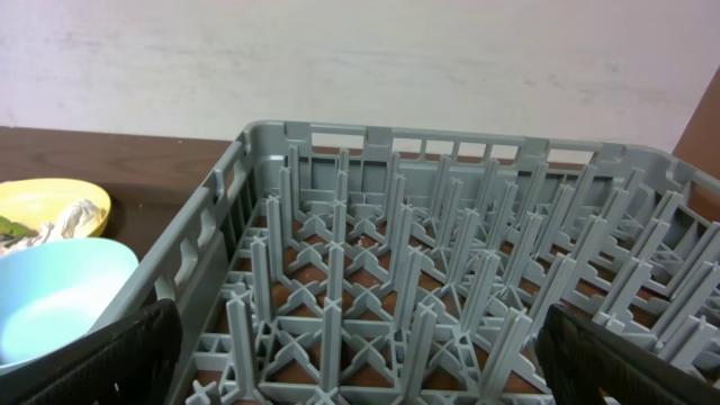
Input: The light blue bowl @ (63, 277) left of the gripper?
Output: Yes
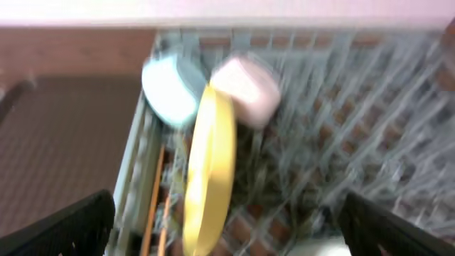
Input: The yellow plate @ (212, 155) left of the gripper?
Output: Yes
